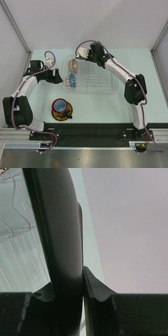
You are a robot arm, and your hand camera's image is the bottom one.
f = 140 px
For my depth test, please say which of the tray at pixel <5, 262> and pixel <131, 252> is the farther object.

pixel <131, 252>

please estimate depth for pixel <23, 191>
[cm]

26.2 cm

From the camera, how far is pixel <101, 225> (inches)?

16.5 in

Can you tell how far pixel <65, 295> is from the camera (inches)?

3.2 in

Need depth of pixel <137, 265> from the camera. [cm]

40.7 cm

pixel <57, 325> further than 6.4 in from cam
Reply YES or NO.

NO

